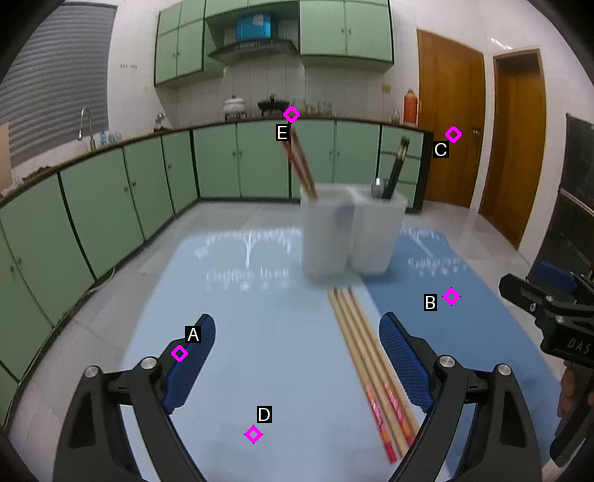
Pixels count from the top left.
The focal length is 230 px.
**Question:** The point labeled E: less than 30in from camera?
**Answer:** No

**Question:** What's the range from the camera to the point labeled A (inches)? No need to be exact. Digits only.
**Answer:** 3

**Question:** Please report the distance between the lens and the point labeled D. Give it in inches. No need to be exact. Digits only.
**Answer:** 6

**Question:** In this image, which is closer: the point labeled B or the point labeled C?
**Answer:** point labeled B

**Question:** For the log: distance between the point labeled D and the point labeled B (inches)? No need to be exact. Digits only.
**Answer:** 13

